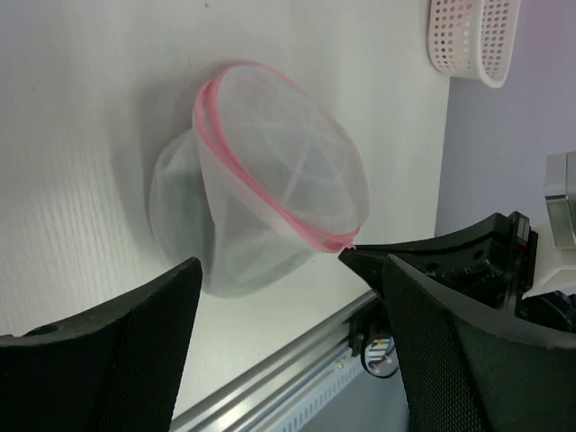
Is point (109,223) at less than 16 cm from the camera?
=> no
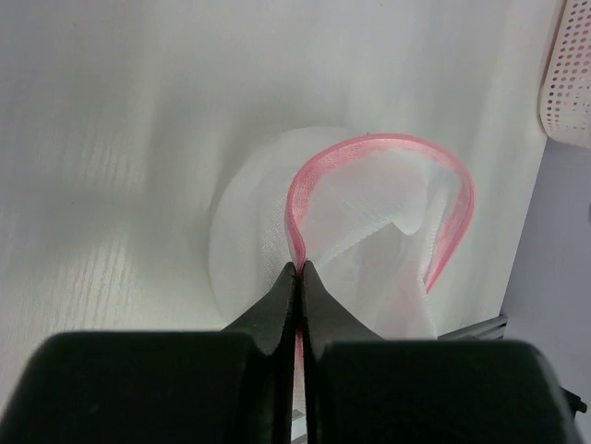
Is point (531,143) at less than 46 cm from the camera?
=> no
